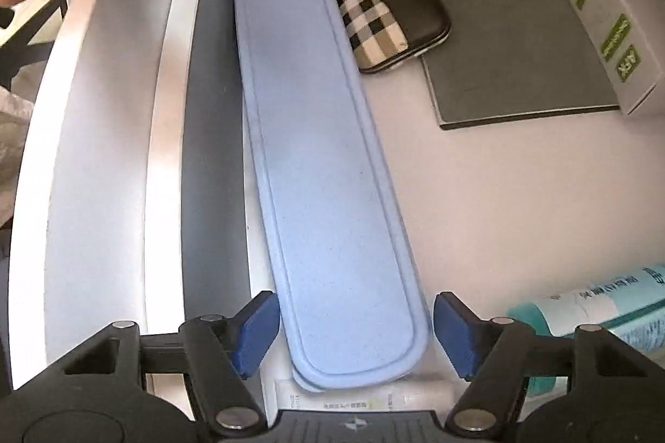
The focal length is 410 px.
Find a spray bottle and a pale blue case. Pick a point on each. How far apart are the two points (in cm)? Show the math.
Spray bottle: at (624, 301), depth ~ 14.3 cm
Pale blue case: at (325, 176), depth ~ 16.3 cm
Gap in the image plane ~ 13.6 cm
Depth gap = 16.3 - 14.3 = 2.0 cm
Straight-line distance = sqrt(gap in the image plane**2 + depth gap**2) = sqrt(13.6**2 + 2.0**2) = 13.7 cm
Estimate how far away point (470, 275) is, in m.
0.18
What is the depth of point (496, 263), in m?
0.18
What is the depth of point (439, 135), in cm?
19.9
